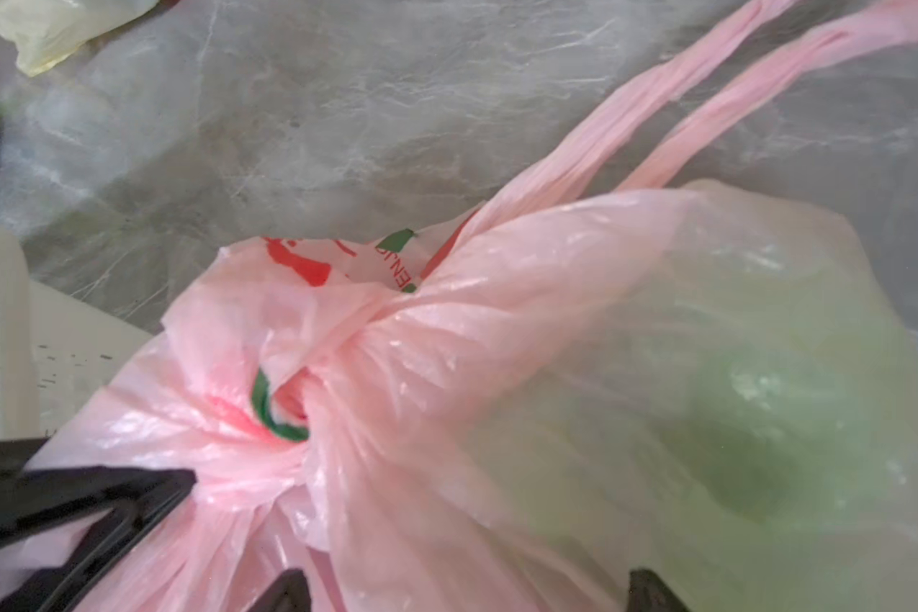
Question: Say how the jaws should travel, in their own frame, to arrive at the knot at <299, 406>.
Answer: 37 mm to the left, 24 mm up and 26 mm forward in the hand's frame.

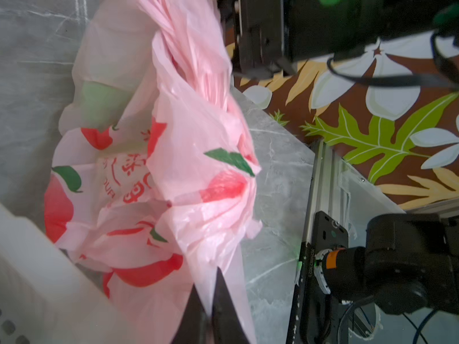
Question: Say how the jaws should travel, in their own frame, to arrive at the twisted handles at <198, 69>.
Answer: 6 mm to the left, 86 mm up and 71 mm forward in the hand's frame.

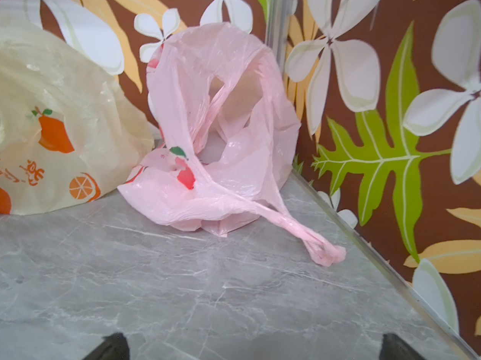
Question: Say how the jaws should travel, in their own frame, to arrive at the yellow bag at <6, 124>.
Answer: 208 mm to the left, 46 mm up and 155 mm forward in the hand's frame.

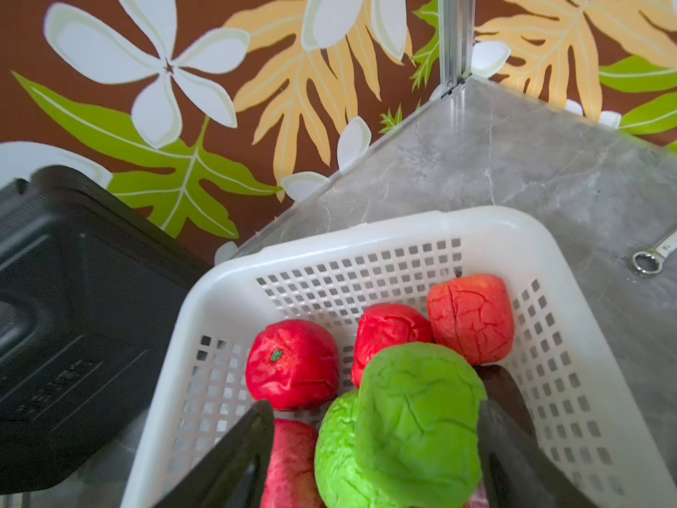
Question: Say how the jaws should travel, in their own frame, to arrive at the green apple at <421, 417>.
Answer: 20 mm to the right, 19 mm down and 13 mm forward in the hand's frame.

